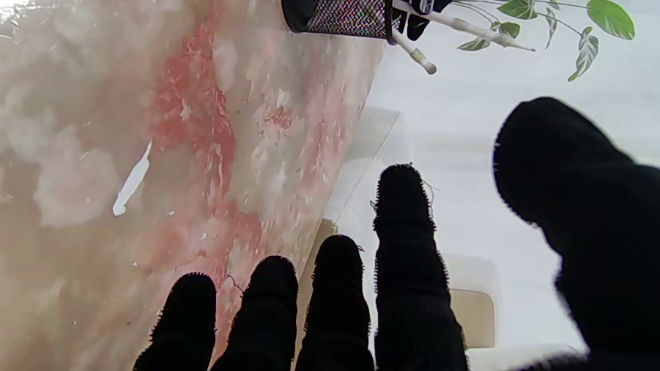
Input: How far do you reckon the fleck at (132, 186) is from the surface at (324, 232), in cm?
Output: 40 cm
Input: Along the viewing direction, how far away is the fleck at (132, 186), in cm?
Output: 23 cm
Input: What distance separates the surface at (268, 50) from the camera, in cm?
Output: 35 cm
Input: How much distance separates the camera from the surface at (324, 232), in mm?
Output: 607 mm
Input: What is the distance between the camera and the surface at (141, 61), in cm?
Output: 22 cm
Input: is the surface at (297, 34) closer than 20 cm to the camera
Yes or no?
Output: no
